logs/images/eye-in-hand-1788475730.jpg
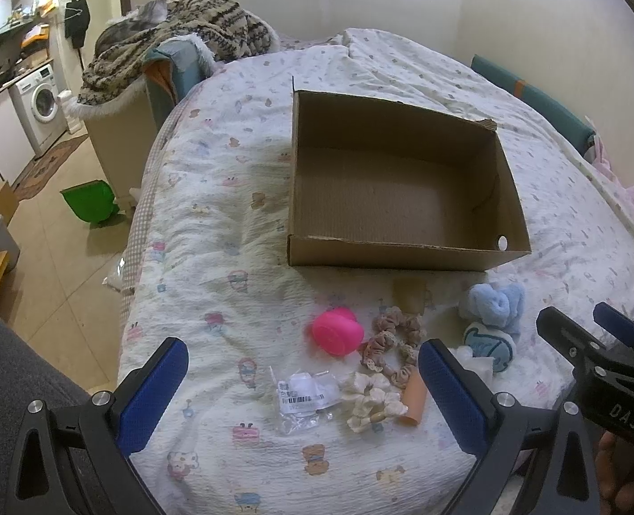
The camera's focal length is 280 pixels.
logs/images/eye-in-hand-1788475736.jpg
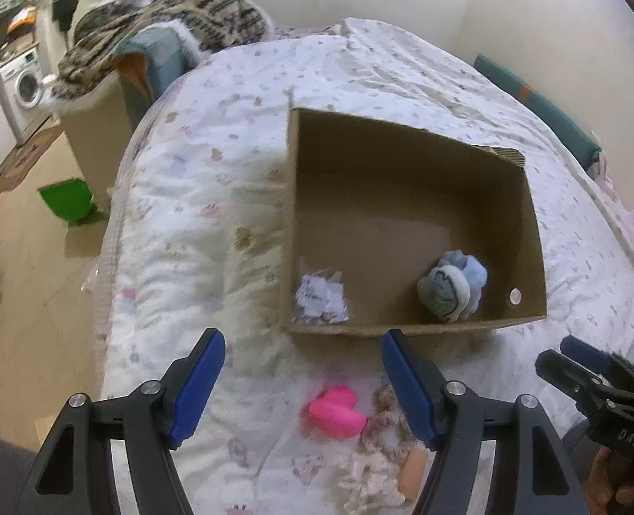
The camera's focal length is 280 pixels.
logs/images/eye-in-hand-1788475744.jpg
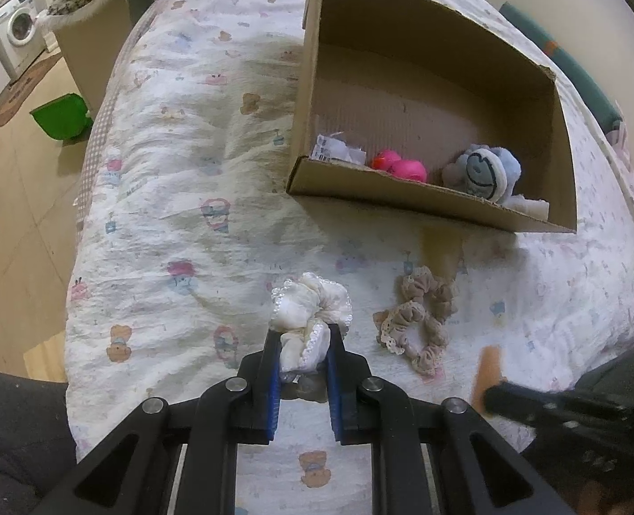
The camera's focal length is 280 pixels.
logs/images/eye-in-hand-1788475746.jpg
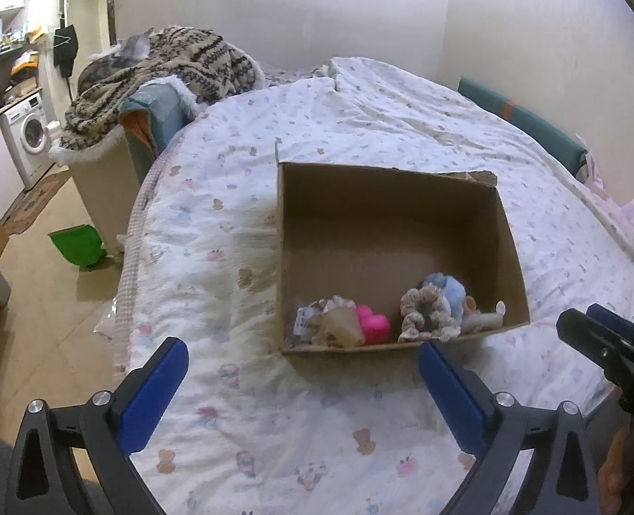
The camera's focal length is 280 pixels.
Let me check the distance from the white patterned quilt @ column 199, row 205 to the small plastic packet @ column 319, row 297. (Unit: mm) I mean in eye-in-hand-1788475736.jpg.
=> The white patterned quilt @ column 199, row 205 and the small plastic packet @ column 319, row 297 are 184 mm apart.
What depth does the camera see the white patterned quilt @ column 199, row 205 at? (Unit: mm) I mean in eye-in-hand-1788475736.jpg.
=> The camera sees the white patterned quilt @ column 199, row 205 at a depth of 310 mm.
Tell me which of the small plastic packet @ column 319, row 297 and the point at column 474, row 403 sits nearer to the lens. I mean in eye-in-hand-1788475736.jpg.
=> Weighing the small plastic packet @ column 319, row 297 against the point at column 474, row 403 for camera distance, the nearer is the point at column 474, row 403.
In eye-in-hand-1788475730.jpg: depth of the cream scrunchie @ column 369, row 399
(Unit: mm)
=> The cream scrunchie @ column 369, row 399 lies at roughly 191 mm from the camera.
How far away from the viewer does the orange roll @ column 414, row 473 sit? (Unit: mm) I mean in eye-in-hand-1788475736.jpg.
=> The depth of the orange roll @ column 414, row 473 is 177 mm.
